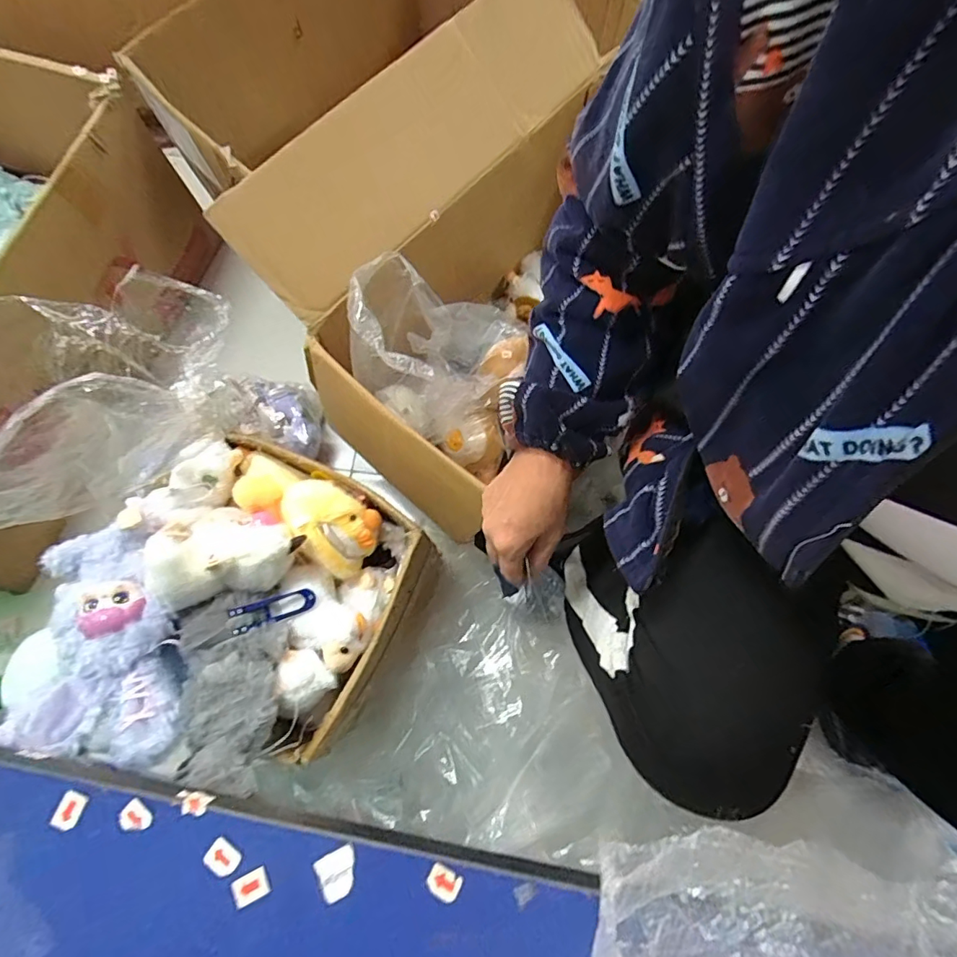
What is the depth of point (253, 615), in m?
0.50
